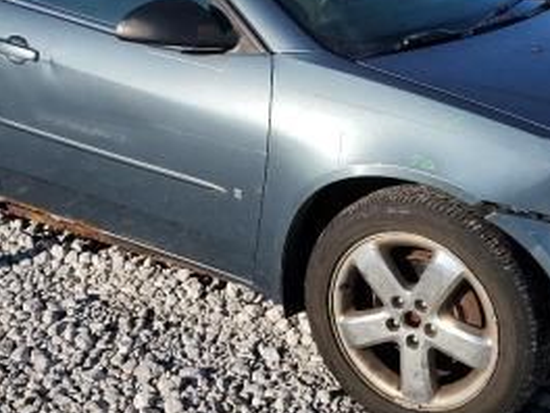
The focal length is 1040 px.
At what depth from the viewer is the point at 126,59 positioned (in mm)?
3294

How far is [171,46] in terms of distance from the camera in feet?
10.2

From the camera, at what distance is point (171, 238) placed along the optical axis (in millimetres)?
3384

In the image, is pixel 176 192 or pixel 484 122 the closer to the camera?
pixel 484 122

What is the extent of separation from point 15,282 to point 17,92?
2.55 ft

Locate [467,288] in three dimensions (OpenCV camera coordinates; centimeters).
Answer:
(52, 22, 284)

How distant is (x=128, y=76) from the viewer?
328cm

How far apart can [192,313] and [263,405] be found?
630 mm

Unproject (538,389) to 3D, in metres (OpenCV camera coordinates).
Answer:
(0.71, 0.49, 2.81)

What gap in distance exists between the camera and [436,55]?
10.3 ft

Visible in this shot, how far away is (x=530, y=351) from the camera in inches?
107

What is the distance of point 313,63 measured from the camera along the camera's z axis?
3020mm

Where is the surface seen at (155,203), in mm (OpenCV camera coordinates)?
(-382, -12, 3346)

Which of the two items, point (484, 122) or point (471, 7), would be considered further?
point (471, 7)

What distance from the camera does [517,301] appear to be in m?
2.70

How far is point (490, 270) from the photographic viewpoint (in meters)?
2.71

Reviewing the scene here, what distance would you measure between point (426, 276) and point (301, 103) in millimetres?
609

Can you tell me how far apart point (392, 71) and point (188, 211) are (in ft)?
2.59

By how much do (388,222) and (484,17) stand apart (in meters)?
1.05

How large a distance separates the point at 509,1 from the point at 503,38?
47cm
